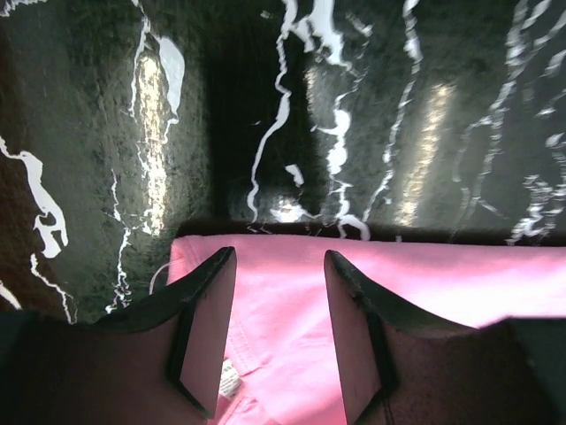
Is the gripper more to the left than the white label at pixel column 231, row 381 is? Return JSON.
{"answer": false}
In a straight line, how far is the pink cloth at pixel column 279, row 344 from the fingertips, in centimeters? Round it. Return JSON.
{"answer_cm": 6}
